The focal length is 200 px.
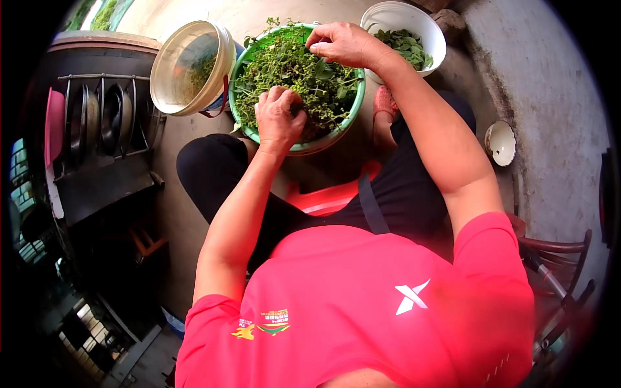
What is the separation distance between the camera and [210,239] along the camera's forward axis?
28.5 cm

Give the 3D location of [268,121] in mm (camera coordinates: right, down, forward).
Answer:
(-76, -133, 322)

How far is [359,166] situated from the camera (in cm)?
78.0

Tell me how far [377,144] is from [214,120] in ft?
2.333

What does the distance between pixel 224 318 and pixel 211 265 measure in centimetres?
10.6

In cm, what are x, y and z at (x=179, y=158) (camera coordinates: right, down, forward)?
(-26.8, -7.9, 32.9)

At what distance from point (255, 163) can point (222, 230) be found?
130mm

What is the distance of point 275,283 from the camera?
0.717 feet

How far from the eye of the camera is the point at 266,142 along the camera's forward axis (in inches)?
12.99

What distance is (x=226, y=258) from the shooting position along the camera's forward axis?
0.277m

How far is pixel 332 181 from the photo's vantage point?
82.1cm

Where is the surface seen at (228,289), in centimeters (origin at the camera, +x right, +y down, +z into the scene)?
(-13.0, 14.2, 26.5)

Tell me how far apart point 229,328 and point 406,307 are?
0.188 metres

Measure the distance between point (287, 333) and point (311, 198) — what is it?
43.5 centimetres

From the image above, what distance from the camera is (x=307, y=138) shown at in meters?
0.428

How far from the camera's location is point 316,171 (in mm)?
819

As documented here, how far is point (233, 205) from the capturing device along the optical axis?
300mm
